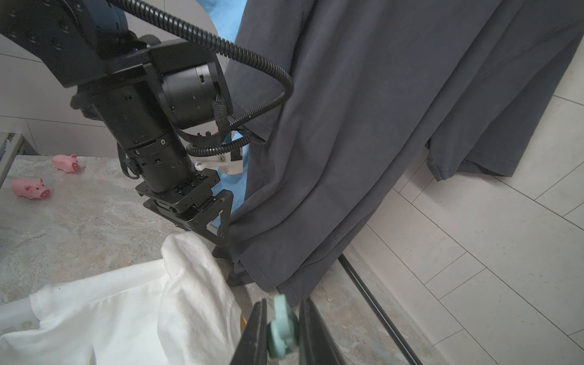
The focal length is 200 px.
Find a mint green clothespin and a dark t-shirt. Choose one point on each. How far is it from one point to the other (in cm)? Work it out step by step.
Mint green clothespin: at (281, 331), depth ≈ 7.1 cm
Dark t-shirt: at (363, 126), depth ≈ 32.3 cm
Difference across the image ≈ 19.2 cm
Depth difference = 32.3 − 7.1 = 25.2 cm
Total distance = √(difference across the image² + depth difference²) = √(19.2² + 25.2²) = 31.7 cm
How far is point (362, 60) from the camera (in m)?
0.279
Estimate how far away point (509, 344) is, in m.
0.369
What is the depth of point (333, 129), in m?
0.323
